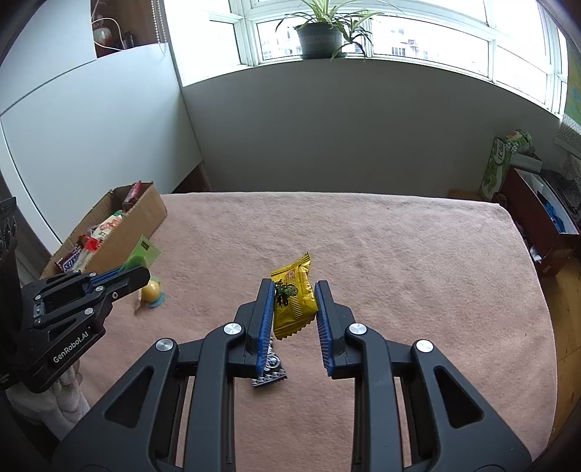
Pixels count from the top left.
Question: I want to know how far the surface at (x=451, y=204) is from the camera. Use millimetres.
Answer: 263

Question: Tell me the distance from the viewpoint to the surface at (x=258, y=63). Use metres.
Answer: 1.099

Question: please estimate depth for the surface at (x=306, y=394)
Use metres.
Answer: 0.138

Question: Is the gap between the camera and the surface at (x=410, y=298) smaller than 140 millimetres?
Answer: No.

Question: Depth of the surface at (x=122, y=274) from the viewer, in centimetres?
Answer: 13.3

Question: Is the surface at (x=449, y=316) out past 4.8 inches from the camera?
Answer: Yes.

